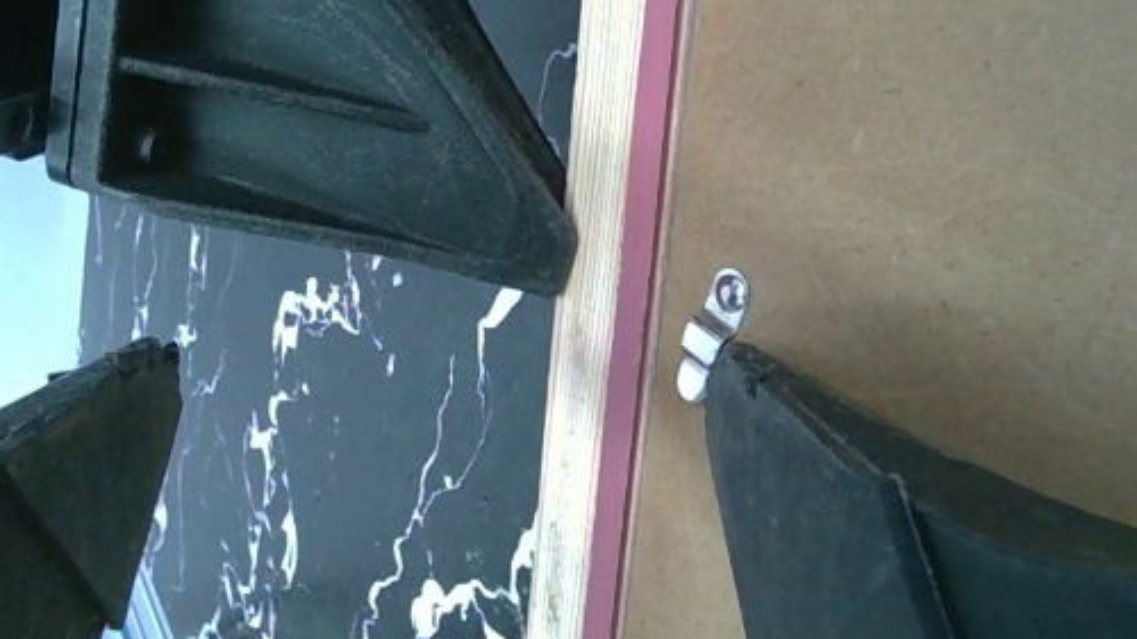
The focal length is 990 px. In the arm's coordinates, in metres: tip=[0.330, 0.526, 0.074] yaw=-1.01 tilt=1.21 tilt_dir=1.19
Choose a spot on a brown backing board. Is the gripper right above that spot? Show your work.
Brown backing board: at (1063, 133)
Going straight down, the gripper lands at: (587, 350)
Error right in the image: about 0.072 m
Error up in the image: about 0.030 m
Image right, in the arm's axes = (cos(yaw), sin(yaw)) = (cos(-1.01), sin(-1.01)) = (0.532, -0.847)
Image up, in the arm's axes = (-sin(yaw), cos(yaw)) = (0.847, 0.532)
Move = error right * image right + error up * image up = 0.072 * (0.532, -0.847) + 0.030 * (0.847, 0.532) = (0.064, -0.045) m
Target = tip + move = (0.330, 0.526) + (0.064, -0.045) = (0.394, 0.481) m
Distance to move = sqrt(0.064^2 + (-0.045)^2) = 0.078 m
Lined up (within 0.02 m)? 0.078 >= 0.02, so no
